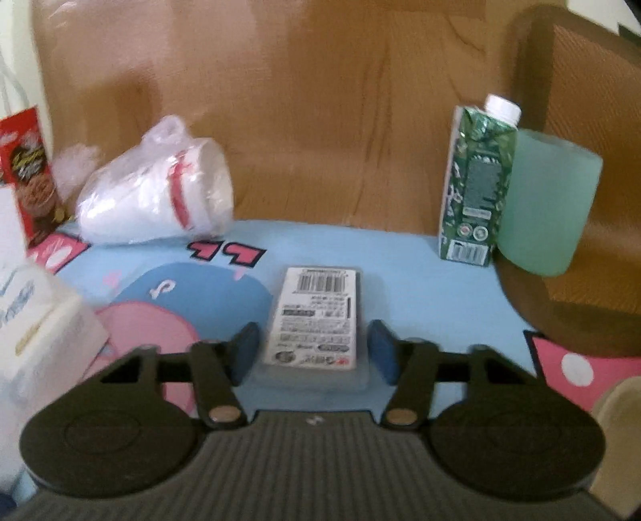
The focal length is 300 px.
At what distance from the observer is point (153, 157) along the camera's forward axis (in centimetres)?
23.7

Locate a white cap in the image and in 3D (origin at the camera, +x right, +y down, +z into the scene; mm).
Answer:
[502,110], at (137, -108, 163)

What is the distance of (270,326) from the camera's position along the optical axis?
16.4 cm

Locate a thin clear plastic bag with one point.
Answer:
(160, 192)

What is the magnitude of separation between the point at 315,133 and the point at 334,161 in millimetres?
34

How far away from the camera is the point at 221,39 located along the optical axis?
230 mm

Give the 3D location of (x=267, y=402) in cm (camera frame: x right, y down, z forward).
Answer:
(-2.2, 6.8, 13.1)

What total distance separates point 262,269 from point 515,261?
19.8 centimetres

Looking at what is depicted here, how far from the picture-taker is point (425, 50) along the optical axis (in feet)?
0.642

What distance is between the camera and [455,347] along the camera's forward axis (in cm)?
15.1

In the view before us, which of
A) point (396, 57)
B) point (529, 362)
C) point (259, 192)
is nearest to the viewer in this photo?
point (529, 362)

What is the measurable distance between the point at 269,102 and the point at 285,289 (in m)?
0.194

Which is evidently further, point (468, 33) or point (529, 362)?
point (468, 33)

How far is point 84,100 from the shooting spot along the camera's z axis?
30.9cm

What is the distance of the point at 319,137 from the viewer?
27.4 centimetres

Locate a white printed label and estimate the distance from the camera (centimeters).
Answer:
(315,321), 16.2 centimeters

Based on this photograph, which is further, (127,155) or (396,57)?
(127,155)

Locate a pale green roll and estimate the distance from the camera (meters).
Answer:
(553,209), 0.168 meters

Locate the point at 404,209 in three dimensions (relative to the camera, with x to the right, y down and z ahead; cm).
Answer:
(9.0, -5.0, 28.2)

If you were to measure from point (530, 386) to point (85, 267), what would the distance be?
331 mm

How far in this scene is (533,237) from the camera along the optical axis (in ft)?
0.608
